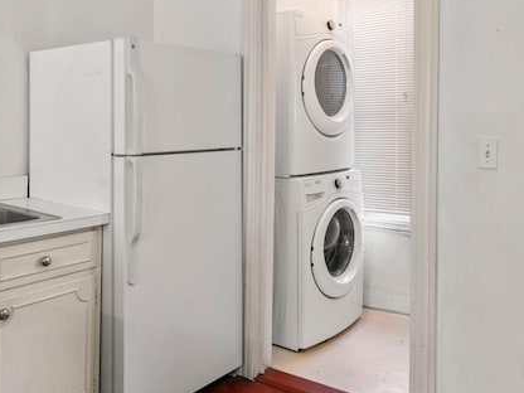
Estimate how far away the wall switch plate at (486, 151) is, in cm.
200.8
